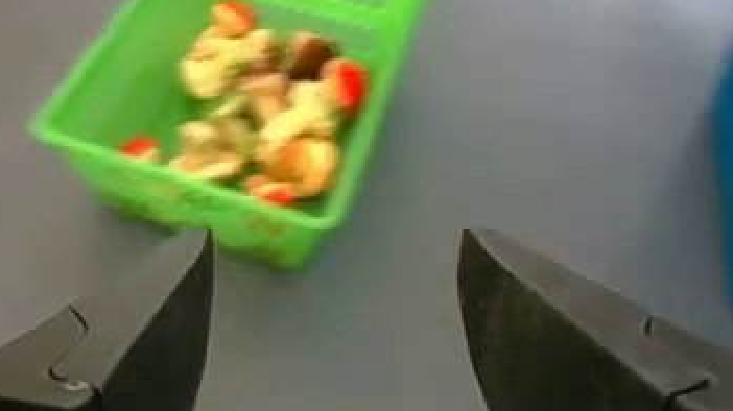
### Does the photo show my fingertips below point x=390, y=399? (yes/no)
No.

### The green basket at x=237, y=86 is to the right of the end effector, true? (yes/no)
No

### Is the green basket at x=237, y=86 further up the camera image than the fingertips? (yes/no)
Yes.

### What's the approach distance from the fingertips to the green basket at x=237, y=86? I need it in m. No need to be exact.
The green basket at x=237, y=86 is 0.20m ahead.

